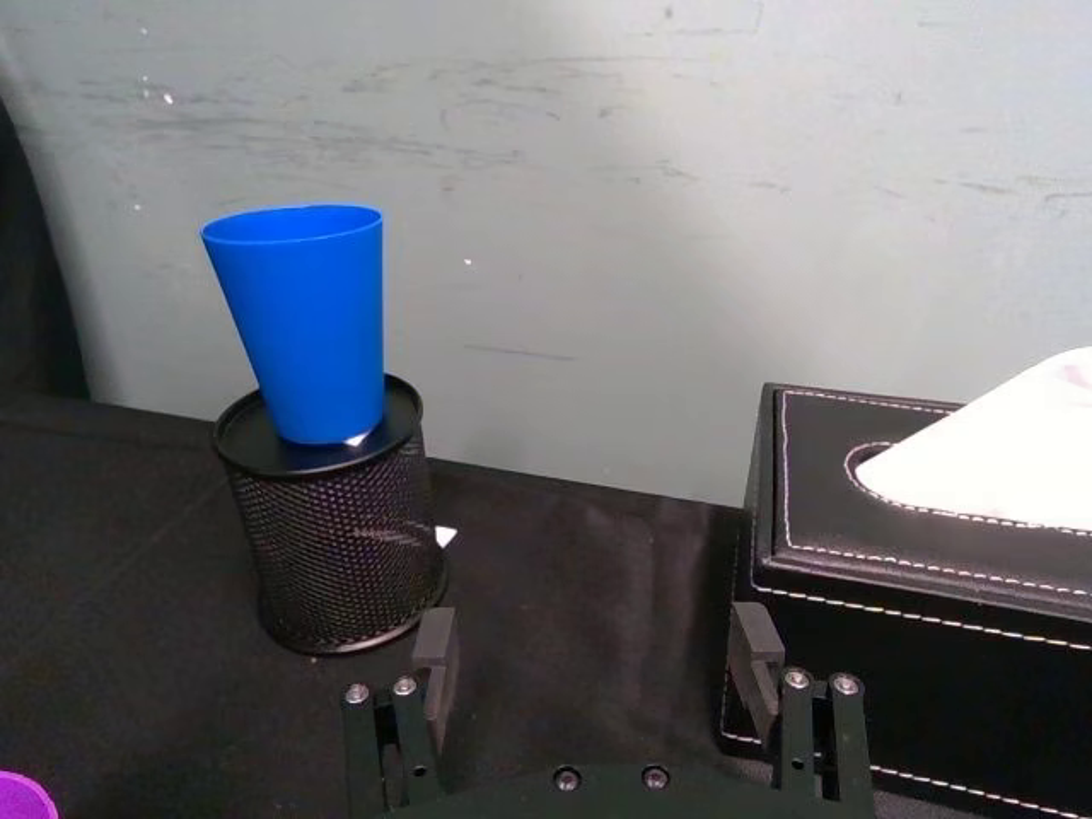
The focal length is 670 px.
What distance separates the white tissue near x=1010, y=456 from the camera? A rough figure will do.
~223 millimetres.

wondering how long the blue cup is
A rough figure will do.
~93 millimetres.

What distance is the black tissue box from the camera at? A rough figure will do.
~191 millimetres.

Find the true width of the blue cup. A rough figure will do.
~50 millimetres.

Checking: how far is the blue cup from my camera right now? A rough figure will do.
~219 millimetres.

